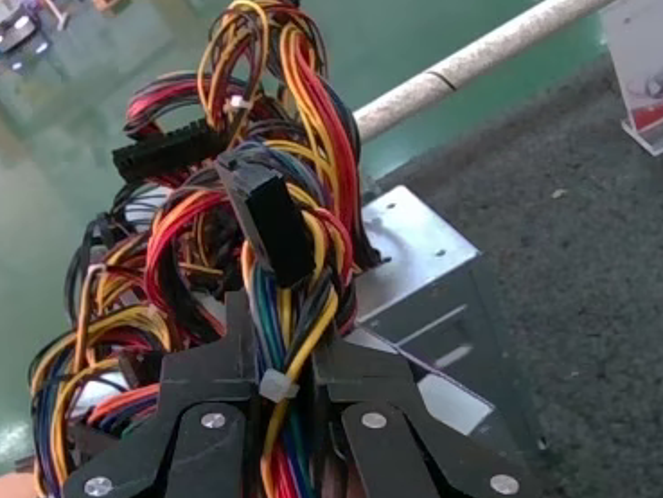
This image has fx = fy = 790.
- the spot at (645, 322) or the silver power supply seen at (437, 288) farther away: the spot at (645, 322)
